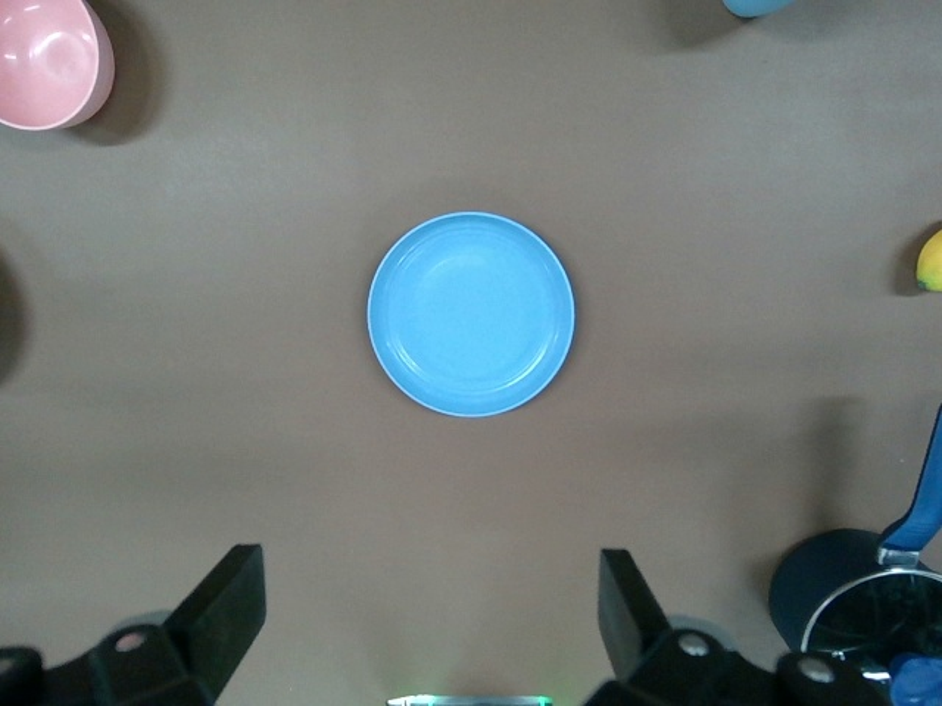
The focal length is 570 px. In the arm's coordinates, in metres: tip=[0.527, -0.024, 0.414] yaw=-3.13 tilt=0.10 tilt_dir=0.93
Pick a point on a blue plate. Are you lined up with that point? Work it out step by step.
Blue plate: pixel (473, 308)
Going straight down, the gripper lands at: (484, 334)
Offset right in the image ≈ -0.012 m
Offset up in the image ≈ 0.026 m
Image right, in the arm's axes = (cos(yaw), sin(yaw)) = (cos(-3.13), sin(-3.13)) = (-1.000, -0.012)
Image up, in the arm's axes = (-sin(yaw), cos(yaw)) = (0.012, -1.000)
Move = offset right · image right + offset up · image up = -0.012 · (-1.000, -0.012) + 0.026 · (0.012, -1.000) = (0.012, -0.026) m
Target = tip + move = (0.527, -0.024) + (0.012, -0.026) = (0.539, -0.050) m
Length of the move = √(0.012² + (-0.026)²) = 0.029 m
Lined up (within 0.02 m)? 0.029 ≥ 0.02, so no
